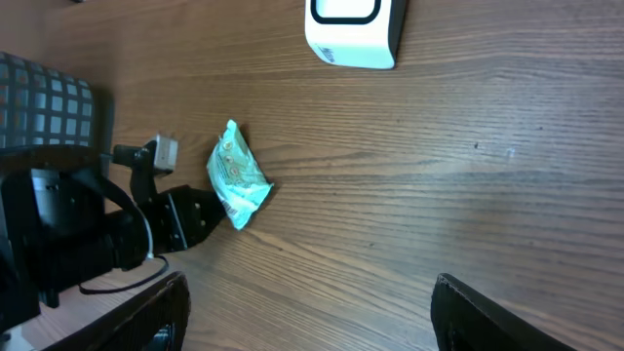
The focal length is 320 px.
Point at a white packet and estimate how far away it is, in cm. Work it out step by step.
Position in the image: (241, 186)
Edge pixels: (213, 188), (256, 162)
Span in pixels = √((256 − 213)² + (188 − 162)²) = 50 px
Actual span ≈ 6.7 cm
Distance from the camera = focal length × actual span / span in pixels = 320 × 6.7 / 50 = 42.9 cm
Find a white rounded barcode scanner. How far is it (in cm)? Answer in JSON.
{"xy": [354, 27], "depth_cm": 29.5}
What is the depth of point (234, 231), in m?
0.45
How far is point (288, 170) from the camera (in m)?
0.40
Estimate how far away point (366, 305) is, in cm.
34.9
